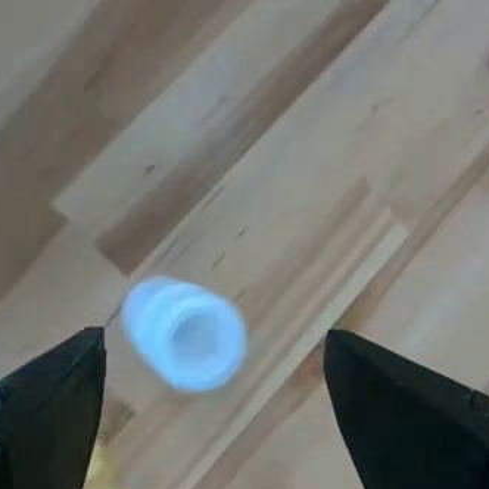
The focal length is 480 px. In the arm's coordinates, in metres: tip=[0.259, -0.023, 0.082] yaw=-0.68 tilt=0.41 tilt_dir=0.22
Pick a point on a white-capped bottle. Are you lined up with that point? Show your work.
White-capped bottle: at (184, 335)
Going straight down, the gripper lands at: (184, 329)
Gap right in the image ≈ 0.000 m
Gap up in the image ≈ -0.001 m
Image right, in the arm's axes = (cos(yaw), sin(yaw)) = (cos(-0.68), sin(-0.68)) = (0.778, -0.629)
Image up, in the arm's axes = (-sin(yaw), cos(yaw)) = (0.629, 0.778)
Move = gap right * image right + gap up * image up = 0.000 * (0.778, -0.629) + (-0.001) * (0.629, 0.778) = (-0.001, -0.001) m
New position = tip + move = (0.259, -0.023) + (-0.001, -0.001) = (0.258, -0.024) m
Distance to move = sqrt((-0.001)^2 + (-0.001)^2) = 0.001 m
Lined up (within 0.02 m)? 0.001 < 0.02, so yes
